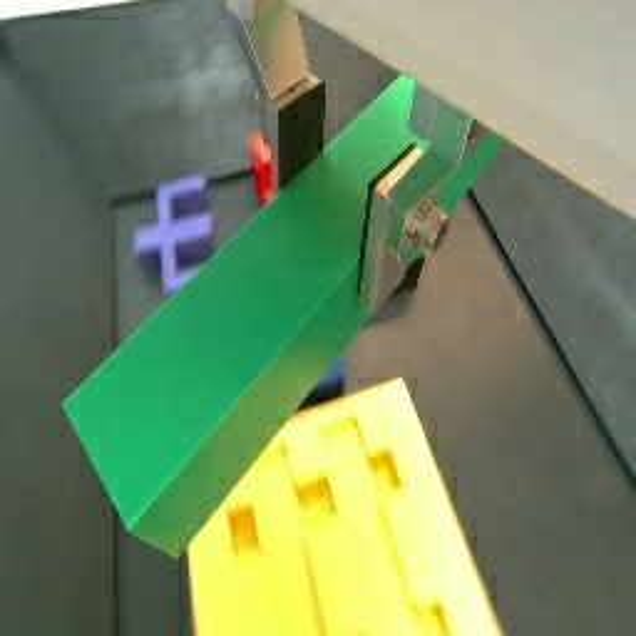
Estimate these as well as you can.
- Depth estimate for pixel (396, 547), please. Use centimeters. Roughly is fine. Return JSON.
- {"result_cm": 34}
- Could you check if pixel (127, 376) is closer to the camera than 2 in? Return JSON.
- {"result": false}
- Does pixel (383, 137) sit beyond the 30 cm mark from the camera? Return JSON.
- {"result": false}
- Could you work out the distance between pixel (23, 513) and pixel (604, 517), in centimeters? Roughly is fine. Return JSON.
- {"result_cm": 55}
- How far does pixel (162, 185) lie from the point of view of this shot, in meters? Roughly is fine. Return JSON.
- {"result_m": 0.59}
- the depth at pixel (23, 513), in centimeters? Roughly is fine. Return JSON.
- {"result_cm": 32}
